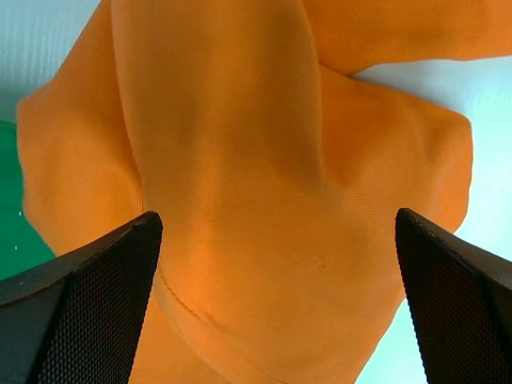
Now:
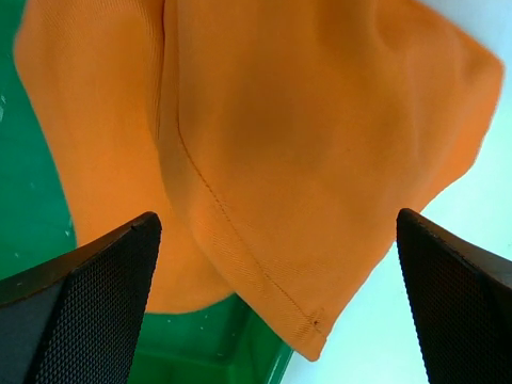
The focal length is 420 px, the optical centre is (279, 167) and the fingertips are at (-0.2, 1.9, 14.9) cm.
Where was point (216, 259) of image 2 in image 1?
[212, 362]
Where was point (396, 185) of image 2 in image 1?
[379, 283]
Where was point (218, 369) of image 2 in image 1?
out of view
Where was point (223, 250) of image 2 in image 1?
[219, 358]
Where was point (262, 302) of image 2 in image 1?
out of view
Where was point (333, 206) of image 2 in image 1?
[322, 307]
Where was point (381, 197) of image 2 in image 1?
[367, 294]
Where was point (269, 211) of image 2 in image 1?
[260, 322]
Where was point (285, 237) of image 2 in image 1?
[280, 340]
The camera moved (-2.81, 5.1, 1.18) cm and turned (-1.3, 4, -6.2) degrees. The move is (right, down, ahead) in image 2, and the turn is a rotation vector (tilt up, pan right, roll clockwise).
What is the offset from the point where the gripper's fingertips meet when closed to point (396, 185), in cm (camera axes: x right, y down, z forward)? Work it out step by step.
In image 1: (379, 283)
Lens distortion: small
With the camera's turn undone = (379, 283) rotated by (1.3, -4, 6.2) degrees = (336, 280)
Parallax in y = 280 − 185 = 95 px
Pixels from centre = 280 − 167 = 113 px
Depth = (focal length × move down − pixels from centre × move ahead) / parallax = (420 × 5.1 − 113 × 1.18) / 95 = (2142 − 133.34) / 95 = 2008.66 / 95 = 21.1 cm
Right of the camera = (x − centre x) × depth / focal length = (396 − 279) × 21.1 / 420 = 5.9 cm
Down from the camera = (y − centre y) × depth / focal length = (185 − 167) × 21.1 / 420 = 0.9 cm
Offset = (right, down, depth) − fingertips = (5.9, 0.9, 21.1) − (-0.2, 1.9, 14.9) = (6.1, -1.0, 6.2) cm
Would the fingertips close on that exact spot? no
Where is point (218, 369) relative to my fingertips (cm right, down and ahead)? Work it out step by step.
In image 1: out of view, so can't triangulate
Estimated depth ≈ 31.5 cm
Right of the camera ≈ -4.6 cm
Down from the camera ≈ 15.4 cm
Offset = (right, down, depth) − fingertips = (-4.6, 15.4, 31.5) − (-0.2, 1.9, 14.9) = (-4.4, 13.5, 16.6) cm
Would the fingertips close on that exact spot? no
